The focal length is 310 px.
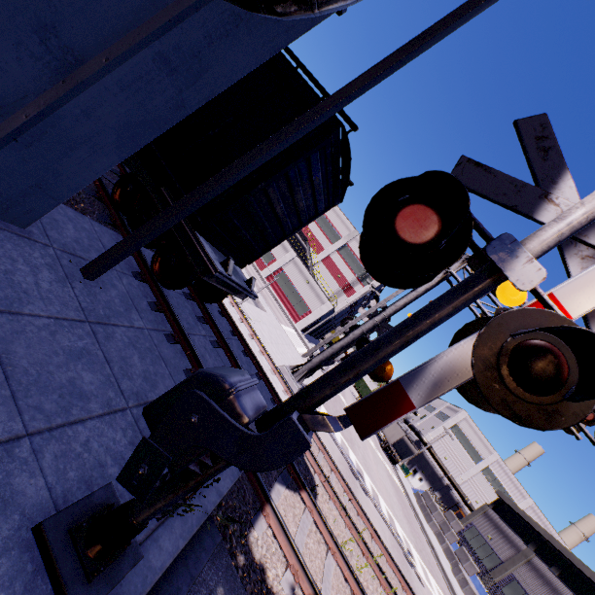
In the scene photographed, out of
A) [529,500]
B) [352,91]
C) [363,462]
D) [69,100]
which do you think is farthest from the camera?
[529,500]

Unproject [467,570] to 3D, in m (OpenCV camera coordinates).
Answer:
(14.04, 22.58, 26.30)

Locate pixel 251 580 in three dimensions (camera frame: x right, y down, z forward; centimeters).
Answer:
(-61, 370, 411)

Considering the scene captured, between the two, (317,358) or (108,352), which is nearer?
(108,352)

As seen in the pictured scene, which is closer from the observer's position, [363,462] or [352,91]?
[352,91]

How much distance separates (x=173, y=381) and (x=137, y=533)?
2749 mm

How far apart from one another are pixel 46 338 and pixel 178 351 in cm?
263

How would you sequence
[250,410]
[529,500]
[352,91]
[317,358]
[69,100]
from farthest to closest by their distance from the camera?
[529,500] > [317,358] > [352,91] > [69,100] > [250,410]

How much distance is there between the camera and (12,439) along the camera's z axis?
239cm

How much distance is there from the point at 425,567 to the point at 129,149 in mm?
23008

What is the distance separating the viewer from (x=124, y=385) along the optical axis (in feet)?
12.8

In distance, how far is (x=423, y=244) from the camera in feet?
7.28

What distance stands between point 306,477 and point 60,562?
7069 millimetres

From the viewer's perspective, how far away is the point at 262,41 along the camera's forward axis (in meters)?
3.67

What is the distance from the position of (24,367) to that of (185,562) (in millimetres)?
2635

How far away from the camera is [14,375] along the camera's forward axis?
2.70m

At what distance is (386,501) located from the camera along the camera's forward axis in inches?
748

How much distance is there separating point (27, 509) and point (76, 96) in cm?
363

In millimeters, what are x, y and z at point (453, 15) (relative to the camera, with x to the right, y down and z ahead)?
(2222, -4033, 4414)

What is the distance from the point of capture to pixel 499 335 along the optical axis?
2068 mm

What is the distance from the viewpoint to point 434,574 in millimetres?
18405

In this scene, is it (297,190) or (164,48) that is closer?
(164,48)

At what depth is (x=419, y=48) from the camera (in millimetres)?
4429
